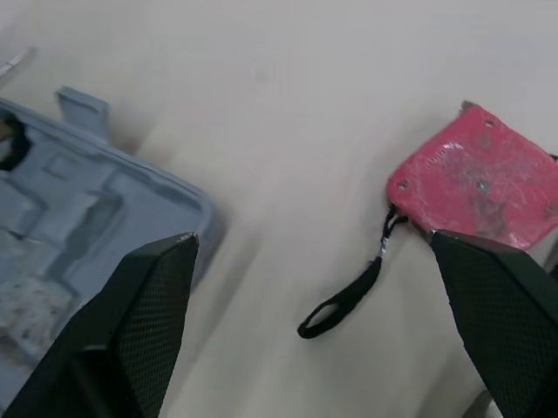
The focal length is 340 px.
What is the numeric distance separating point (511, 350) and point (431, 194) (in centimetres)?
7.4

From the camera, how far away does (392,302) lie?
12.9 cm

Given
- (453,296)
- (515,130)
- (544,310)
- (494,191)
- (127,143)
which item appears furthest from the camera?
(127,143)

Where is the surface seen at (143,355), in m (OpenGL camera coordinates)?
(-0.026, -0.028, -0.065)

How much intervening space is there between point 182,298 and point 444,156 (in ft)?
0.37

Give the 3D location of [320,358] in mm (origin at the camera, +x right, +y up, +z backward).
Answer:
(16, -55, -128)

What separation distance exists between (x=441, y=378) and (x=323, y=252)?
6.1 centimetres

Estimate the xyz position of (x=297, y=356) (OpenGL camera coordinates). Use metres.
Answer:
(0.007, -0.056, -0.130)

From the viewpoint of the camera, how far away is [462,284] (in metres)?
0.09

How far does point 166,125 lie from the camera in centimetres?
19.9

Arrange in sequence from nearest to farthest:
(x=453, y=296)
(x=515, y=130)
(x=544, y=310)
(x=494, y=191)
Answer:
1. (x=544, y=310)
2. (x=453, y=296)
3. (x=494, y=191)
4. (x=515, y=130)

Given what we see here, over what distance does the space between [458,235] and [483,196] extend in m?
0.05

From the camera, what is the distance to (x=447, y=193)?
0.13 meters

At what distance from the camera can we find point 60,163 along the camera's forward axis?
0.20 meters

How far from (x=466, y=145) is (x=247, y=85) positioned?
4.83 inches

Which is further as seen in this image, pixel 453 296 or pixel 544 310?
pixel 453 296

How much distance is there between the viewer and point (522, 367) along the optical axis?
0.06 meters

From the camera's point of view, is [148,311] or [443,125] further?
[443,125]

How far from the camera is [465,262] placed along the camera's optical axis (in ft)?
0.27

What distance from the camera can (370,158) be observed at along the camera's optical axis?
15.9 centimetres

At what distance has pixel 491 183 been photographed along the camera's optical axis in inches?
5.04
